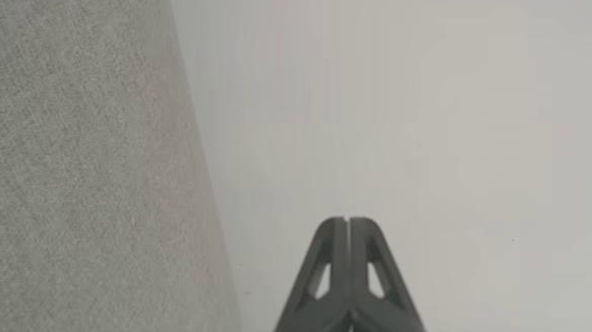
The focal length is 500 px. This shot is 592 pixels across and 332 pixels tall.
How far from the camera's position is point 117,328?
0.931 feet

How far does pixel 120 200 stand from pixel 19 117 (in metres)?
0.087

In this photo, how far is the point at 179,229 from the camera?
0.376 metres

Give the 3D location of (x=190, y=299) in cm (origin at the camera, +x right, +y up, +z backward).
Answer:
(-8.0, -10.2, -40.1)

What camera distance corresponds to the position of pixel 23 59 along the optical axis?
21.2cm

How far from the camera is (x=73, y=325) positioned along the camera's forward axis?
0.805ft

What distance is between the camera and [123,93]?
29.0 centimetres

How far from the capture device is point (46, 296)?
0.226 metres

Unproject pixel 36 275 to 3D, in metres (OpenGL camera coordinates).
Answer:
(-0.106, -0.045, -0.220)

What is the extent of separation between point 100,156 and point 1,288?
8.2 centimetres

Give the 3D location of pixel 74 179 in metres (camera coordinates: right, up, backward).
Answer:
(-0.101, -0.006, -0.245)

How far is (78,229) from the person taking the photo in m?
0.248

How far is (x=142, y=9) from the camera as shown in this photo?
0.324 metres

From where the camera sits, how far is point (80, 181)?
9.83 inches

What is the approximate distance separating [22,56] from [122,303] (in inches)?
5.65
